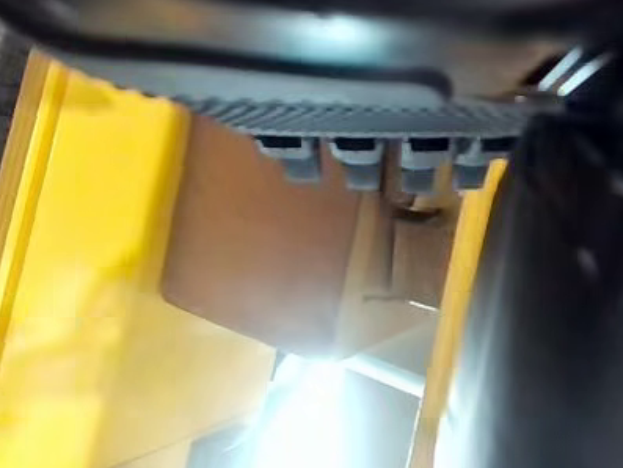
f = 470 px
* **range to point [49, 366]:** 61cm
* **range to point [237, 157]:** 59cm
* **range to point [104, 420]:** 69cm
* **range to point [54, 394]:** 63cm
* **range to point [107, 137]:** 59cm
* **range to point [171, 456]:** 82cm
